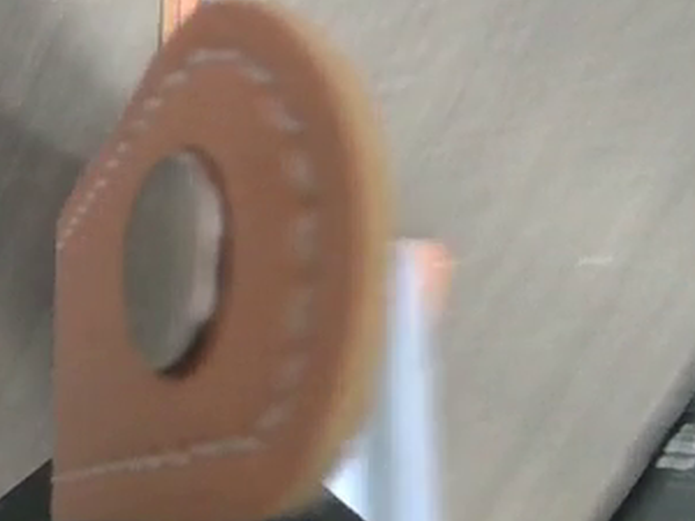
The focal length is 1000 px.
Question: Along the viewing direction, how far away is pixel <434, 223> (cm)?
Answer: 22.3 cm

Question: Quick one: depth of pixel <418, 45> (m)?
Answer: 0.207 m

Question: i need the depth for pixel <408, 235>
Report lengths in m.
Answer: 0.222 m

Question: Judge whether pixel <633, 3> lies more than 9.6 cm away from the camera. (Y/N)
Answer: Y

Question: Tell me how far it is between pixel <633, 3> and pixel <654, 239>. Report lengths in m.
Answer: 0.057 m

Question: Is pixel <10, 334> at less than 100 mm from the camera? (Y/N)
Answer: N

